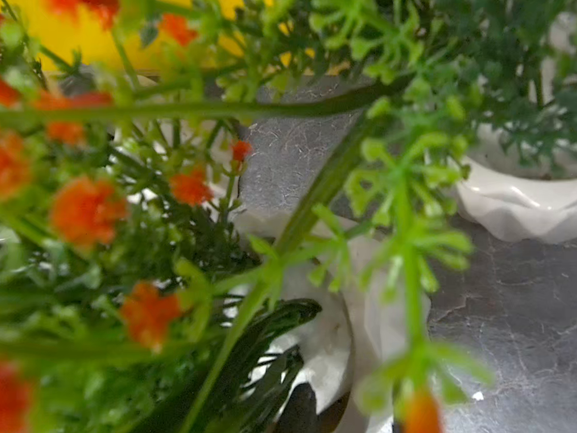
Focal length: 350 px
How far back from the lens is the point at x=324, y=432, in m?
Close to 0.123 meters.

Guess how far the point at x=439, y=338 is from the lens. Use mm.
Maybe 158 millimeters.

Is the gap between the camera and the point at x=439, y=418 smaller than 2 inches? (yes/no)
no

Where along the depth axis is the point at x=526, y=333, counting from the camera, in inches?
It's roughly 5.4 inches from the lens.

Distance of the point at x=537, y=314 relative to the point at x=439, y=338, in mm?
It's about 44 millimeters.

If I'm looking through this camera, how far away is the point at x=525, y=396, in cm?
13.5 centimeters from the camera.

